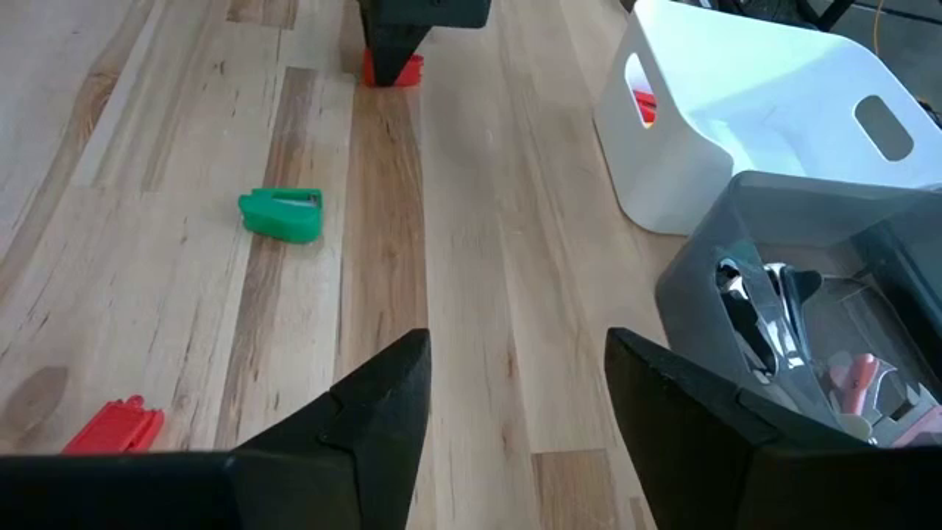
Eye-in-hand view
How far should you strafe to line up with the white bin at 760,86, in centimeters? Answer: 20.6 right
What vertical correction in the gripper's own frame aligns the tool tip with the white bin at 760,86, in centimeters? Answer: 5.8 up
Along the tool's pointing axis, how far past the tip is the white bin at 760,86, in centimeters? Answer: 29.6
